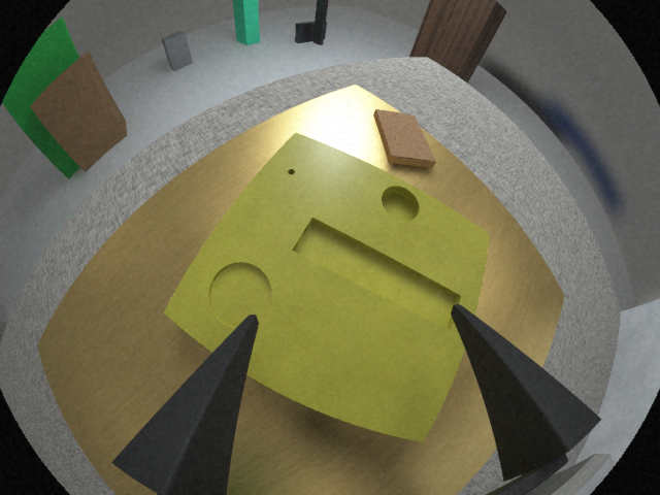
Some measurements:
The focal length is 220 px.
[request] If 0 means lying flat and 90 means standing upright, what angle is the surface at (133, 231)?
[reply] Roughly 0 deg
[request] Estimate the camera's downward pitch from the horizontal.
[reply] Roughly 69 deg
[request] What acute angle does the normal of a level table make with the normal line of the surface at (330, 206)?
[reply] Roughly 0 deg
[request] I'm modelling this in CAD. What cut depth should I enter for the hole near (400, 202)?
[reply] Roughly 1 cm
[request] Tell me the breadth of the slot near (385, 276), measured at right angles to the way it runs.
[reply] Roughly 3 cm
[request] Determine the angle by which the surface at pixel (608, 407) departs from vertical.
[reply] Roughly 0 deg
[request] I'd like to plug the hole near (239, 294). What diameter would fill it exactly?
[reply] Roughly 4 cm
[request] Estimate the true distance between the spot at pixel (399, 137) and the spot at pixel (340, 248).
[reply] Roughly 15 cm
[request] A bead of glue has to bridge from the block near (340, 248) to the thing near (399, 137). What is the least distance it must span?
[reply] Roughly 4 cm
